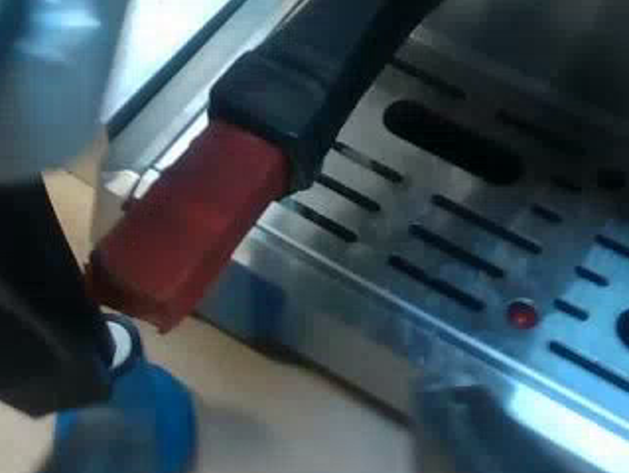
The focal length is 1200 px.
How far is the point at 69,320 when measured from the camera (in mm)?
248

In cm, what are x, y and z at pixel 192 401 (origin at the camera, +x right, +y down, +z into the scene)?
(-4.4, 6.0, 43.4)

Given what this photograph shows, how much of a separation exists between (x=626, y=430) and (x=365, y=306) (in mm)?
90

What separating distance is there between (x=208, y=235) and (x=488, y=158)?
0.210m

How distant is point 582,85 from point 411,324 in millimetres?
116

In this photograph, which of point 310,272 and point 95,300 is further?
point 310,272

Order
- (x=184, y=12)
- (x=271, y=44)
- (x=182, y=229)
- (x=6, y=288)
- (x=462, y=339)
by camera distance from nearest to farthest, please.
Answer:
(x=6, y=288), (x=182, y=229), (x=271, y=44), (x=462, y=339), (x=184, y=12)

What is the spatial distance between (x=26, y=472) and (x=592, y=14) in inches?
10.03

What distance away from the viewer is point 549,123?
448 mm

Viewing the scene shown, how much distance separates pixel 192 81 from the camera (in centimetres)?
46.2

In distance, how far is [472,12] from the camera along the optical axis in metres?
0.450

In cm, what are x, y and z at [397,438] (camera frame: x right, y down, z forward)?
(3.0, 7.3, 43.6)

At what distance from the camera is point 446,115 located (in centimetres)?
44.9

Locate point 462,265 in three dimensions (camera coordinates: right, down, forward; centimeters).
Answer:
(5.0, 1.0, 41.3)

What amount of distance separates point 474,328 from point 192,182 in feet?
0.547

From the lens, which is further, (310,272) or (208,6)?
(208,6)

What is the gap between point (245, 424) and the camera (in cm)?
43.7

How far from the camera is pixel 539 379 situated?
15.31 inches

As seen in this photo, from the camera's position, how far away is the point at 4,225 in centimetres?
22.6

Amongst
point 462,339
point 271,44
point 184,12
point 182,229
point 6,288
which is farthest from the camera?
point 184,12

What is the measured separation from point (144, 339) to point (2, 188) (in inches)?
9.23

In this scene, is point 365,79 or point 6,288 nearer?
point 6,288

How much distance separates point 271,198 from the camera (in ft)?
0.871
